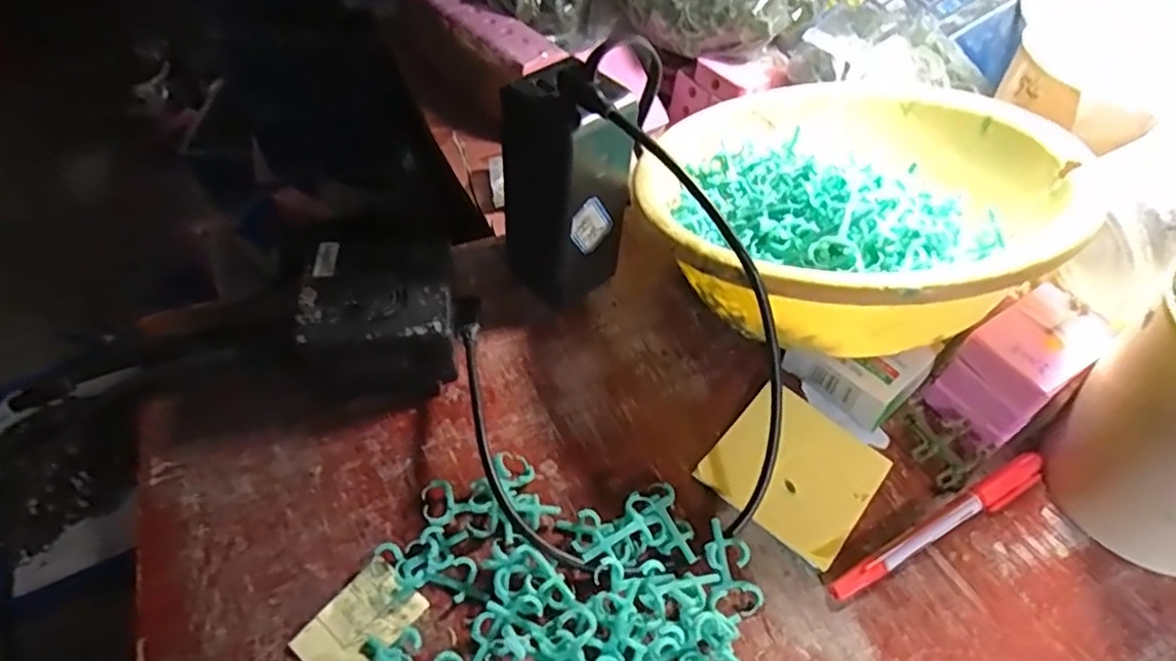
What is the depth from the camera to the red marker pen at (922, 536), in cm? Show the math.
Edges: (832, 599), (1043, 460)
True span parallel to the image plane ≈ 12.2 cm
Span in the image = sqrt((1043 - 832)^2 + (599 - 460)^2) = 253 px
Focal length ≈ 670 px
Distance from the camera = focal length * true span / span in the image = 670 * 12.2 / 253 = 32.3 cm
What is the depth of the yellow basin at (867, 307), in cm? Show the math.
Edges: (635, 203), (1106, 203)
True span parallel to the image plane ≈ 26.7 cm
Span in the image = 1106 - 635 = 471 px
Distance from the camera = focal length * true span / span in the image = 670 * 26.7 / 471 = 38.0 cm
